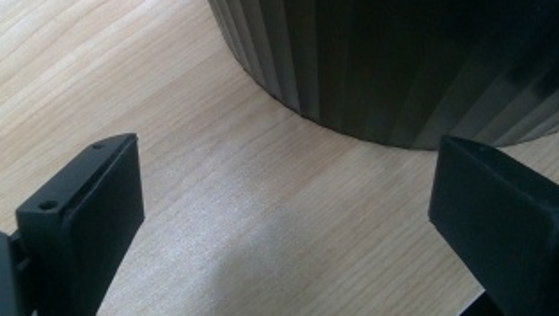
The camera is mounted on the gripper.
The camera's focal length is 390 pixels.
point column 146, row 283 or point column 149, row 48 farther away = Point column 149, row 48.
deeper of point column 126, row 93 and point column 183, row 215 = Point column 126, row 93.
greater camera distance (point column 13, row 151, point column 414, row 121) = Point column 13, row 151.
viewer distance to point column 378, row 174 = 147 millimetres.
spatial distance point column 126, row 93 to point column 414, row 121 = 126 millimetres.
